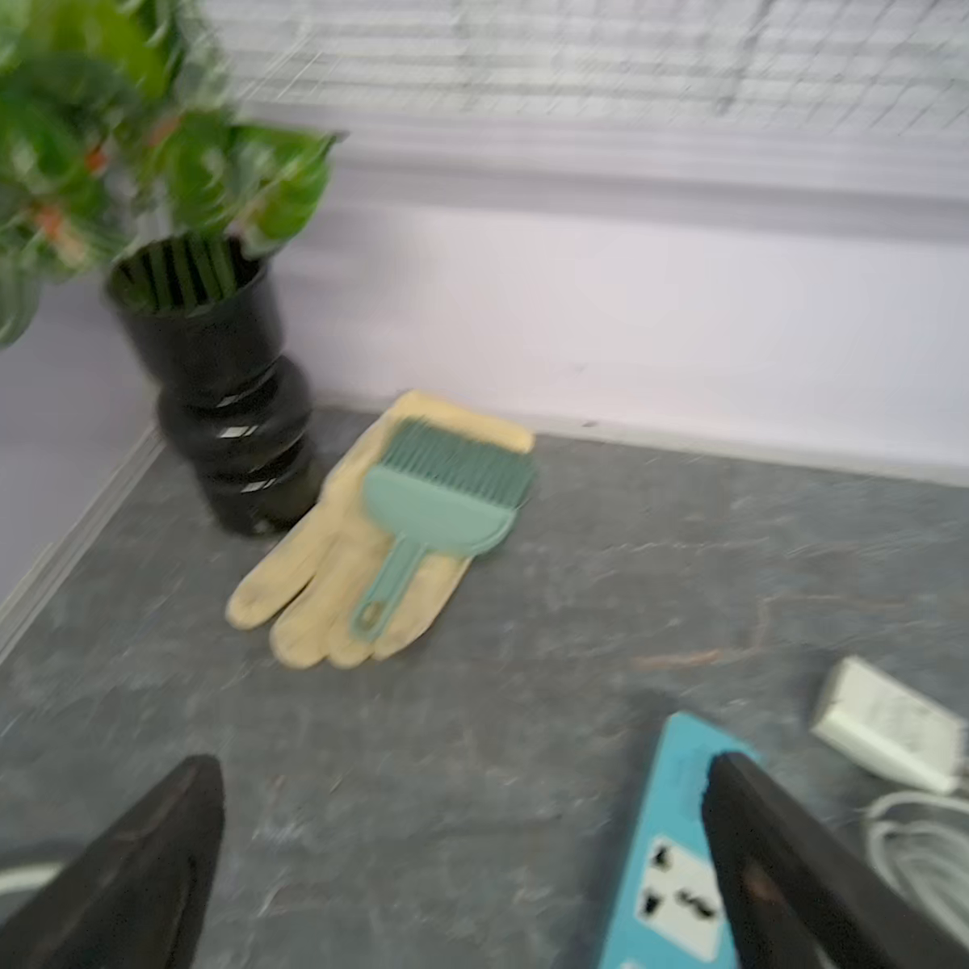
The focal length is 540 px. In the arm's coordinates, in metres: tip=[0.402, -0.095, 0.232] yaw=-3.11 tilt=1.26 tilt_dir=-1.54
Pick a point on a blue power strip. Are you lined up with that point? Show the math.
Blue power strip: pixel (669, 930)
Going straight down, the gripper lands at: (447, 958)
Error right in the image ≈ 0.095 m
Error up in the image ≈ 0.005 m
Image right, in the arm's axes = (cos(yaw), sin(yaw)) = (cos(-3.11), sin(-3.11)) = (-1.000, -0.032)
Image up, in the arm's axes = (-sin(yaw), cos(yaw)) = (0.032, -1.000)
Move = error right × image right + error up × image up = 0.095 × (-1.000, -0.032) + 0.005 × (0.032, -1.000) = (-0.095, -0.008) m
New position = tip + move = (0.402, -0.095) + (-0.095, -0.008) = (0.307, -0.103) m
Length of the move = √((-0.095)² + (-0.008)²) = 0.095 m
Lined up (within 0.02 m)? 0.095 ≥ 0.02, so no
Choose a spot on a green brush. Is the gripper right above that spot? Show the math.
Green brush: pixel (448, 486)
Going straight down, the gripper lands at: (447, 958)
Error right in the image ≈ 0.000 m
Error up in the image ≈ 0.262 m
Image right, in the arm's axes = (cos(yaw), sin(yaw)) = (cos(-3.11), sin(-3.11)) = (-1.000, -0.032)
Image up, in the arm's axes = (-sin(yaw), cos(yaw)) = (0.032, -1.000)
Move = error right × image right + error up × image up = 0.000 × (-1.000, -0.032) + 0.262 × (0.032, -1.000) = (0.008, -0.262) m
New position = tip + move = (0.402, -0.095) + (0.008, -0.262) = (0.410, -0.357) m
Length of the move = √(0.008² + (-0.262)²) = 0.262 m
Lined up (within 0.02 m)? 0.262 ≥ 0.02, so no
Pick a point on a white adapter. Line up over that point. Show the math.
White adapter: pixel (884, 724)
Going straight down, the gripper lands at: (447, 958)
Error right in the image ≈ 0.244 m
Error up in the image ≈ 0.092 m
Image right, in the arm's axes = (cos(yaw), sin(yaw)) = (cos(-3.11), sin(-3.11)) = (-1.000, -0.032)
Image up, in the arm's axes = (-sin(yaw), cos(yaw)) = (0.032, -1.000)
Move = error right × image right + error up × image up = 0.244 × (-1.000, -0.032) + 0.092 × (0.032, -1.000) = (-0.241, -0.100) m
New position = tip + move = (0.402, -0.095) + (-0.241, -0.100) = (0.161, -0.195) m
Length of the move = √((-0.241)² + (-0.100)²) = 0.261 m
Lined up before the move (within 0.02 m)? 0.261 ≥ 0.02, so no
